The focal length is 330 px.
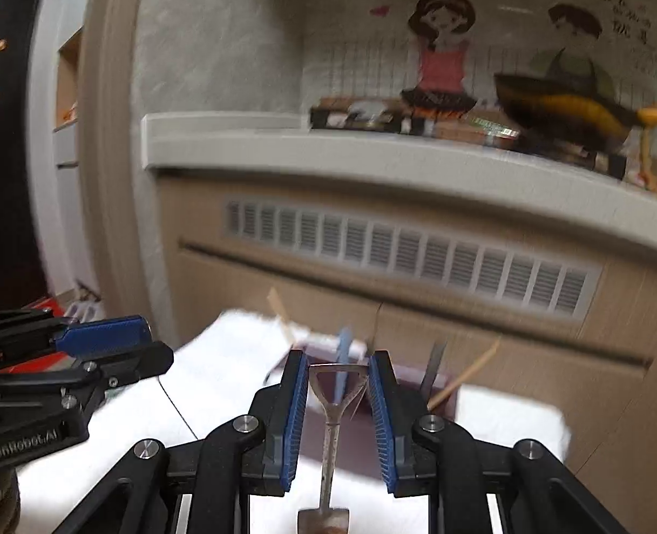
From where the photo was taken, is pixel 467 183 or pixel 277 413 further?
pixel 467 183

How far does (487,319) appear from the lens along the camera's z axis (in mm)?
407

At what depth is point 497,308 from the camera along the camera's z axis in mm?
393

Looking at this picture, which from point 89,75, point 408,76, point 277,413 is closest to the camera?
point 277,413

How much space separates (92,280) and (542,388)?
1.824 m

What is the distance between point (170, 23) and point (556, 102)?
766 mm

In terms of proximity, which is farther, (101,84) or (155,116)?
(155,116)

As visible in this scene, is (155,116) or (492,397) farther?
(155,116)

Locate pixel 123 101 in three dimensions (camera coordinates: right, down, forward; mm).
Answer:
(-395, -319, 491)

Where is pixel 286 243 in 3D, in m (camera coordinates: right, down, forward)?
(-0.065, -0.037, 0.516)

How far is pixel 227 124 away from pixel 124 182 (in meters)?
0.314

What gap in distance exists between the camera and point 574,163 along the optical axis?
46.4 centimetres

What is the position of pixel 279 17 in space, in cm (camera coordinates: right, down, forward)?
(-15.4, -76.1, 79.7)

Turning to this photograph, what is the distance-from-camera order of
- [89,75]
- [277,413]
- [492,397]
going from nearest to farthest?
[277,413]
[492,397]
[89,75]

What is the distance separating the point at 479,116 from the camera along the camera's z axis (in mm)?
791

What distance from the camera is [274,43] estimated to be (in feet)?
2.692

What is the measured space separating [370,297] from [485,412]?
0.243 m

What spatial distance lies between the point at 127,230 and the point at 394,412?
2.195 ft

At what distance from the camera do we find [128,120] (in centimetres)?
51.8

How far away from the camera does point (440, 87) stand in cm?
81.0

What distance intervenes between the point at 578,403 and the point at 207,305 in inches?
28.16

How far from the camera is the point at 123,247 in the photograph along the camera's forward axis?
1.925ft

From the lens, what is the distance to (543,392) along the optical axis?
0.390 meters
